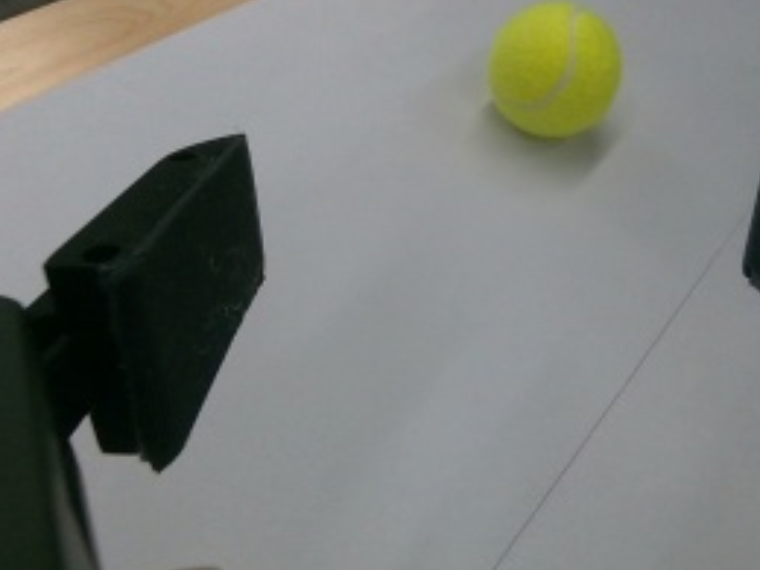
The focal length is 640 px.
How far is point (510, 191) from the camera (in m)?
0.307
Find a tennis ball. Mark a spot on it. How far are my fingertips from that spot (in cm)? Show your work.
Where the fingertips would meet: at (492, 200), depth ≈ 10.8 cm
Tennis ball: at (556, 62), depth ≈ 29.2 cm
Ahead = object depth − fingertip depth = 29.2 − 10.8 = 18.4 cm
Right of the fingertips ≈ 3.8 cm
Down from the fingertips ≈ -7.2 cm
Total distance = √(ahead² + right² + down²) = √(18.4² + 3.8² + (-7.2)²) = 20.1 cm
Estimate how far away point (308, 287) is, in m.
0.261
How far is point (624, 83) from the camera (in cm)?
37.7
